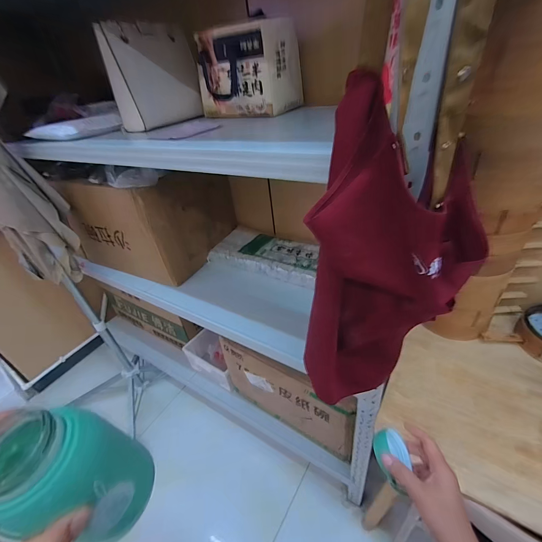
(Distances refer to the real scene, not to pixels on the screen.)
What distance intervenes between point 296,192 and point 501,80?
672 mm

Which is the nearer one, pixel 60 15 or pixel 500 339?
pixel 500 339

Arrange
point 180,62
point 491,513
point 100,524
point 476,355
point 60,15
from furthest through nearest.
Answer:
point 60,15
point 180,62
point 476,355
point 491,513
point 100,524

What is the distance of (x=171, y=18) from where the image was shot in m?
0.878

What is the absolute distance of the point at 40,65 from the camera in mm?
1159

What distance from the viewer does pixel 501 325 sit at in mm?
856

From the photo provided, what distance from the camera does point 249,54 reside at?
2.354 ft

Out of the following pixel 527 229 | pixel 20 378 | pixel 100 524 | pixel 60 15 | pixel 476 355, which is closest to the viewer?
pixel 100 524

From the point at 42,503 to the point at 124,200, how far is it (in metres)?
0.949

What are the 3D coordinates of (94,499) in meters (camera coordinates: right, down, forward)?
(-0.120, 0.155, 0.193)

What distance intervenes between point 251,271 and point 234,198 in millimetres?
393

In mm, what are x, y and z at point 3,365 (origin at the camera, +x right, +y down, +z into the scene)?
(-1509, 531, 1604)

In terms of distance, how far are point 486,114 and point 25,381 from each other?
2.293 meters

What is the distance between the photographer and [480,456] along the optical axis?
0.589 m

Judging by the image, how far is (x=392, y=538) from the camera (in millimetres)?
986

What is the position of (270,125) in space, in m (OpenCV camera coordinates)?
(-0.001, -0.458, 0.897)

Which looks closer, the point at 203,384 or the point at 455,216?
the point at 455,216

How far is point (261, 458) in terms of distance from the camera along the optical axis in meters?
1.305

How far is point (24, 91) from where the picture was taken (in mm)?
1148

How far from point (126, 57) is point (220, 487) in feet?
5.405

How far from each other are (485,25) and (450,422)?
71.5cm

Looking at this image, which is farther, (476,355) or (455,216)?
(476,355)

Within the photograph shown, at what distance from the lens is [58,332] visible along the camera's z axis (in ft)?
6.061
